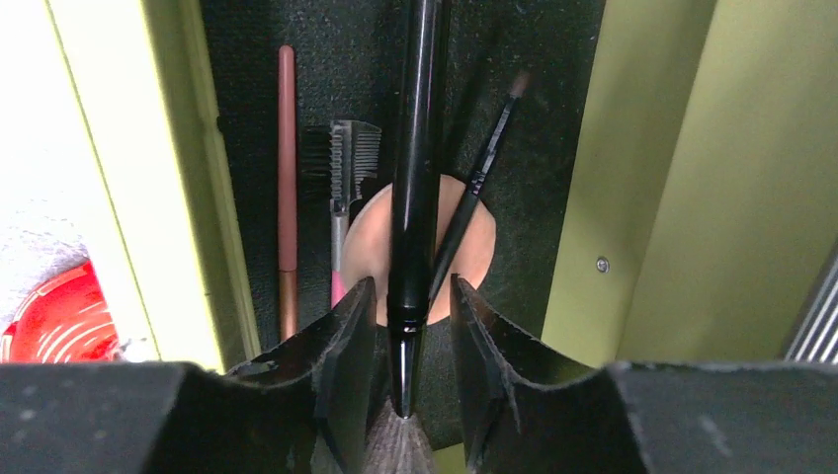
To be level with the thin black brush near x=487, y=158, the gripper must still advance 4 cm.
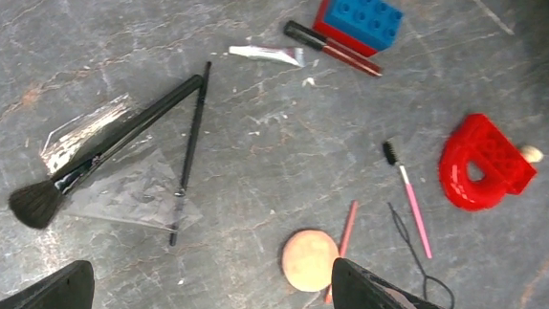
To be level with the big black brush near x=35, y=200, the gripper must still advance 14 cm.
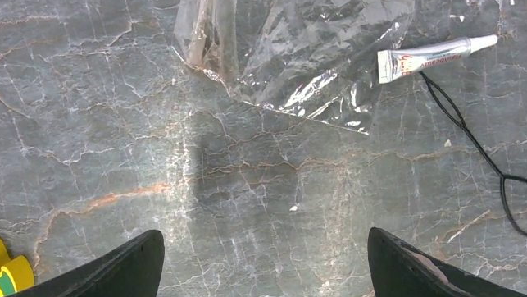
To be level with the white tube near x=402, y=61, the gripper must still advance 11 cm.
